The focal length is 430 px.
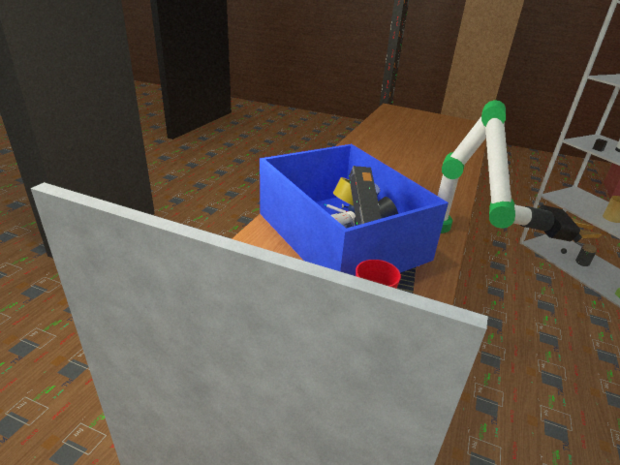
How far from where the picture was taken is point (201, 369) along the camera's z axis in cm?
64.2

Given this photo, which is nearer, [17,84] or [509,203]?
[509,203]

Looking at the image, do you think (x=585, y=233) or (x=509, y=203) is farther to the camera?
(x=585, y=233)

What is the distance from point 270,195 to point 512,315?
4.264 ft

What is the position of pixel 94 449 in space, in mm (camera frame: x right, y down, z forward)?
(-618, 623, 1268)

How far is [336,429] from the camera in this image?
1.916ft

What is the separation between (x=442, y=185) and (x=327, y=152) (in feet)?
1.11

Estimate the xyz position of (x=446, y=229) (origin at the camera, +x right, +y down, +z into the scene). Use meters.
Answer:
(0.387, -0.010, 1.194)

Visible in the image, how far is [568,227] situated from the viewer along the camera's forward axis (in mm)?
975

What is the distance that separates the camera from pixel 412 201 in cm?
109.1

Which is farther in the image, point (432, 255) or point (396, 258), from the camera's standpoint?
point (432, 255)

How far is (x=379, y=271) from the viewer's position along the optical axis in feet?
2.92

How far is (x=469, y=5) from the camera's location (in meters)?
2.47

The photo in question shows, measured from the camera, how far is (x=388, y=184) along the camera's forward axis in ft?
3.79

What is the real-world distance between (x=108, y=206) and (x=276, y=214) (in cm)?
59.7

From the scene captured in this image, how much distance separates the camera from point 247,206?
8.202 feet

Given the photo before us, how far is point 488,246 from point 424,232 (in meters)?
1.47

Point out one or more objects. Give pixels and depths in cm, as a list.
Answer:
- box (364, 195): 99.9 cm
